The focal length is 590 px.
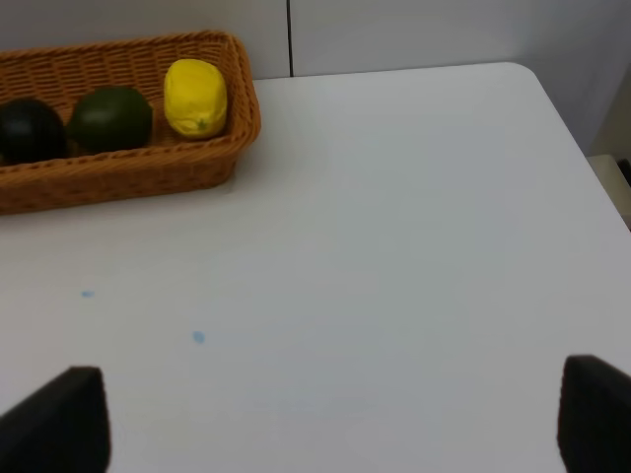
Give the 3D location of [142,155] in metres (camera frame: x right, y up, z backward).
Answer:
(-0.140, 0.070, -0.486)

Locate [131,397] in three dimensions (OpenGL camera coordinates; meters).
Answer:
(-0.127, -0.109, -0.416)

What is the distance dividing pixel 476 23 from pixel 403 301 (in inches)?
14.03

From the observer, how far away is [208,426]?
39.9 centimetres

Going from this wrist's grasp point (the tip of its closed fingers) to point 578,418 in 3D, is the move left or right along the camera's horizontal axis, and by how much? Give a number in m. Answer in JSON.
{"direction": "right", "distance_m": 0.045}

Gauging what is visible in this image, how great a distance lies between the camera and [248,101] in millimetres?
541

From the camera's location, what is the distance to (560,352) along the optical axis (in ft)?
1.416

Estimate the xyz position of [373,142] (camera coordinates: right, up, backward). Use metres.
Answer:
(0.060, 0.100, -0.600)

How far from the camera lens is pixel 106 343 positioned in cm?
44.6

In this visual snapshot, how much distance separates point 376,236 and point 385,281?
0.051m

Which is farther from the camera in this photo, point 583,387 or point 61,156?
point 61,156

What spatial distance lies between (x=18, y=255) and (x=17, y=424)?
0.463 m

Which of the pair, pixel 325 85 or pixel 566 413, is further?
pixel 325 85

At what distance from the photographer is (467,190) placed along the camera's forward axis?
1.801ft

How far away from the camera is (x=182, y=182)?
0.540 m

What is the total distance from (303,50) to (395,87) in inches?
4.34

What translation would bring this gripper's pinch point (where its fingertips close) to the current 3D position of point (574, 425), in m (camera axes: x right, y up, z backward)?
(0.045, -0.004, 0.006)

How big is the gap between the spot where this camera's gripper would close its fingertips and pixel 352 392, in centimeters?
30.4

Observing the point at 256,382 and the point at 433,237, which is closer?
the point at 256,382

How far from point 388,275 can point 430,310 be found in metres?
0.046

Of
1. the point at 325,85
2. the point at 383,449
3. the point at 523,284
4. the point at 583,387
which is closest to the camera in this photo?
the point at 583,387

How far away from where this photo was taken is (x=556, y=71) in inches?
28.06

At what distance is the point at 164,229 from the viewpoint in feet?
1.723

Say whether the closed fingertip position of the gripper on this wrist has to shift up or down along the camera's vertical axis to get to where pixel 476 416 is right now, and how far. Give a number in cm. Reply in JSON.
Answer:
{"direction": "down", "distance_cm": 8.7}

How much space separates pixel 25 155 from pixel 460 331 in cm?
39.0

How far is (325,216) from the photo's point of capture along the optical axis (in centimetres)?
53.1

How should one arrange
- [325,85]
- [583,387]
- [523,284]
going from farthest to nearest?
[325,85]
[523,284]
[583,387]
